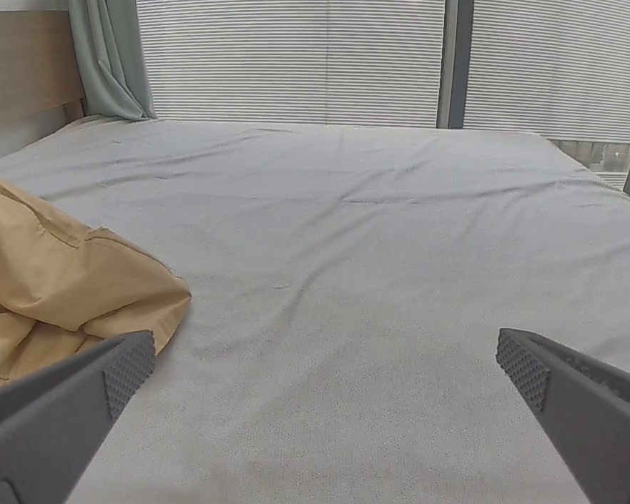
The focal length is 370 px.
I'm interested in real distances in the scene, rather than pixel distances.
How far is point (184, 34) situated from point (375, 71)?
2.787ft

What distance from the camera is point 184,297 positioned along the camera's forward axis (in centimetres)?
49.3

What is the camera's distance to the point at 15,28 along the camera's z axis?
0.94 m

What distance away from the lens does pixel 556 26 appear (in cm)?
112.7

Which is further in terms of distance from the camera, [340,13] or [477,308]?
[340,13]

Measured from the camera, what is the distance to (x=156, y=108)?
1528 millimetres

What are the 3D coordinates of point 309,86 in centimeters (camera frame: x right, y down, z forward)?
(-2.7, -68.5, 143.9)

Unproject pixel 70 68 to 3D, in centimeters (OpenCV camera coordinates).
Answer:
(-105.9, -71.1, 126.6)

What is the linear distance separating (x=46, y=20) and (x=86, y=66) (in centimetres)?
25.0

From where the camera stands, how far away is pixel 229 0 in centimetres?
126.8

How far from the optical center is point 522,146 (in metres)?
1.18

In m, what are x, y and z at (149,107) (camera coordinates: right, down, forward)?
(-0.721, -0.584, 1.419)

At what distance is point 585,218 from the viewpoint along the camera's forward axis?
2.372ft

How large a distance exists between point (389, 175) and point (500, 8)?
90.7 centimetres

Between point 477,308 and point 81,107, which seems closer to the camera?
point 477,308

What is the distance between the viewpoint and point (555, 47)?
1.17m

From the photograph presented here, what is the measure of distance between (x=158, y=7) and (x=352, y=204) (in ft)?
4.26

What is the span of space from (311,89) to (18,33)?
1.19 metres

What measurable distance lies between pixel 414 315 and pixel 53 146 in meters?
1.23

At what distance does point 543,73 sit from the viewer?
4.057ft

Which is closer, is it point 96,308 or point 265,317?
point 96,308

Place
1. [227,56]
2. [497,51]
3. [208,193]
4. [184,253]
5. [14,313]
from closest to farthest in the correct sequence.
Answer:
1. [14,313]
2. [184,253]
3. [208,193]
4. [497,51]
5. [227,56]

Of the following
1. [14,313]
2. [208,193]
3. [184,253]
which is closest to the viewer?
[14,313]
